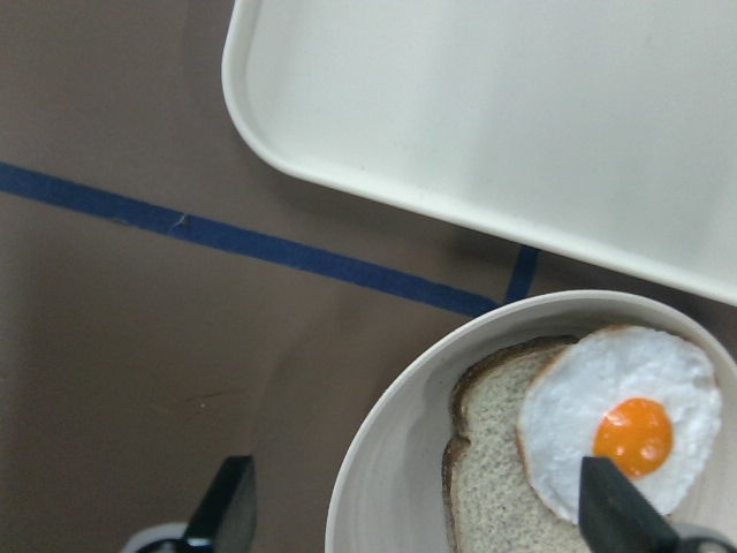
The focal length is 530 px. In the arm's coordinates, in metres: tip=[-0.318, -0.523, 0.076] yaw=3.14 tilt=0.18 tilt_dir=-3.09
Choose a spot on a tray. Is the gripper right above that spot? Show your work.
Tray: pixel (561, 127)
Spot straight below the gripper: (383, 416)
Offset right in the picture ≈ 0.080 m
Offset up in the picture ≈ 0.111 m
Picture right, in the arm's axes = (cos(yaw), sin(yaw)) = (cos(3.14), sin(3.14)) = (-1.000, 0.002)
Picture up, in the arm's axes = (-sin(yaw), cos(yaw)) = (-0.002, -1.000)
Move = offset right * picture right + offset up * picture up = 0.080 * (-1.000, 0.002) + 0.111 * (-0.002, -1.000) = (-0.080, -0.111) m
Target = tip + move = (-0.318, -0.523) + (-0.080, -0.111) = (-0.398, -0.634) m
Distance to move = sqrt((-0.080)^2 + (-0.111)^2) = 0.137 m
Lined up (within 0.02 m)? 0.137 >= 0.02, so no
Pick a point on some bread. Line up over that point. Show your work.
Bread: pixel (495, 513)
Spot straight below the gripper: (383, 416)
Offset right in the picture ≈ 0.048 m
Offset up in the picture ≈ -0.049 m
Picture right, in the arm's axes = (cos(yaw), sin(yaw)) = (cos(3.14), sin(3.14)) = (-1.000, 0.002)
Picture up, in the arm's axes = (-sin(yaw), cos(yaw)) = (-0.002, -1.000)
Move = offset right * picture right + offset up * picture up = 0.048 * (-1.000, 0.002) + (-0.049) * (-0.002, -1.000) = (-0.048, 0.049) m
Target = tip + move = (-0.318, -0.523) + (-0.048, 0.049) = (-0.366, -0.474) m
Distance to move = sqrt((-0.048)^2 + 0.049^2) = 0.069 m
Lined up to begin with (within 0.02 m)? 0.069 >= 0.02, so no
